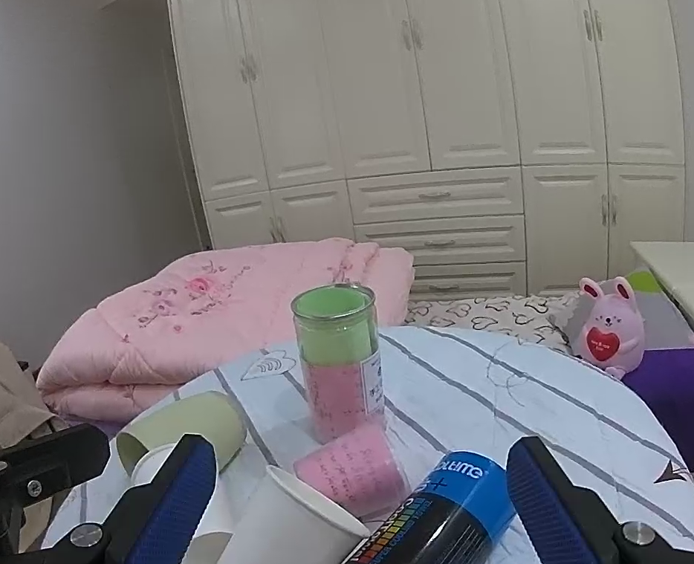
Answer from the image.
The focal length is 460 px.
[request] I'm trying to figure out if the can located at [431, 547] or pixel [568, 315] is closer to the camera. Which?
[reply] The can located at [431, 547].
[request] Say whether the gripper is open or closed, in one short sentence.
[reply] The gripper is open.
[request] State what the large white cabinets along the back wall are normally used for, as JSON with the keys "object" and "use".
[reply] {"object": "white cabinets", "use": "storing clothes and other household items"}
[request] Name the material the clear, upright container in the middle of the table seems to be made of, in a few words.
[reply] Clear glass or plastic
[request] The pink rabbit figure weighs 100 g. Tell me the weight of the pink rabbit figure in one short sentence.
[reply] The pink rabbit figure weighs 100 g.
